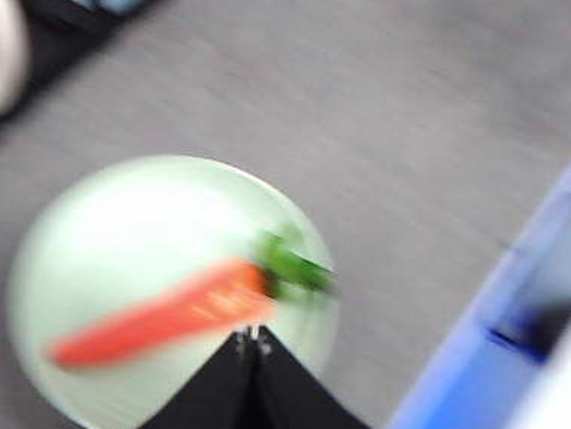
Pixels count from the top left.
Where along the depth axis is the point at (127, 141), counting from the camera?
53.9 cm
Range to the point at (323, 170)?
52.7 cm
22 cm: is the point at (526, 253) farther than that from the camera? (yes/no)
yes
